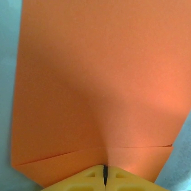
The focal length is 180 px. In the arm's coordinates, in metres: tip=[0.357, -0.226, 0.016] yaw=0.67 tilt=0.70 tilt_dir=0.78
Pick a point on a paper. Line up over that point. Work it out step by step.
Paper: pixel (107, 81)
Where the gripper would land: (103, 173)
Offset right in the image ~ 0.001 m
Offset up in the image ~ 0.051 m
Image right, in the arm's axes = (cos(yaw), sin(yaw)) = (cos(0.67), sin(0.67)) = (0.784, 0.621)
Image up, in the arm's axes = (-sin(yaw), cos(yaw)) = (-0.621, 0.784)
Move = offset right * image right + offset up * image up = 0.001 * (0.784, 0.621) + 0.051 * (-0.621, 0.784) = (-0.031, 0.041) m
Target = tip + move = (0.357, -0.226) + (-0.031, 0.041) = (0.326, -0.185) m
Length of the move = sqrt((-0.031)**2 + 0.041**2) = 0.051 m
Already lined up (within 0.02 m)? 0.051 >= 0.02, so no
